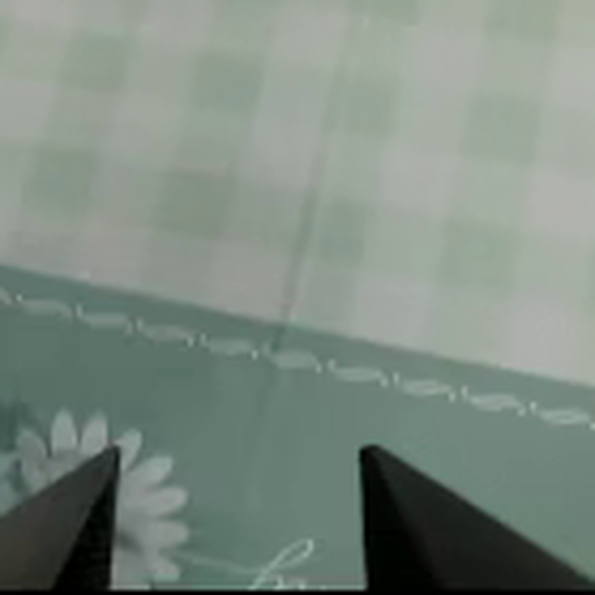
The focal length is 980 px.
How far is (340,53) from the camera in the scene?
570 millimetres

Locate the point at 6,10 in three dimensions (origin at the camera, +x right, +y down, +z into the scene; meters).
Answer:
(-0.178, -0.175, 0.587)

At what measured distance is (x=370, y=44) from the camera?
57.0cm

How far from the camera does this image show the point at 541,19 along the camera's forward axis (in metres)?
0.57

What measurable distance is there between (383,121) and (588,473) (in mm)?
218

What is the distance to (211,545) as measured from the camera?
1.637 ft

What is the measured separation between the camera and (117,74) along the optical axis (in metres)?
0.57

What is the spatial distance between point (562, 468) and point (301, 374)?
0.14 metres

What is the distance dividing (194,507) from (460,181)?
22.7 cm

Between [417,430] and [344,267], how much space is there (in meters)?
0.10

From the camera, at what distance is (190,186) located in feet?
1.82

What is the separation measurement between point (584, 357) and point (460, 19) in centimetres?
20.8

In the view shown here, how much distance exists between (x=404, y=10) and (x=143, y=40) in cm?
15.5

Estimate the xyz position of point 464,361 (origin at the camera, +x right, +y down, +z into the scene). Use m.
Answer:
(0.087, 0.033, 0.518)

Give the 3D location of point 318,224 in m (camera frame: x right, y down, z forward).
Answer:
(0.012, -0.040, 0.544)

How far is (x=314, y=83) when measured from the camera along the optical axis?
0.56 m

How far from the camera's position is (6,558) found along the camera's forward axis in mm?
137

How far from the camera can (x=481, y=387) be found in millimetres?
514
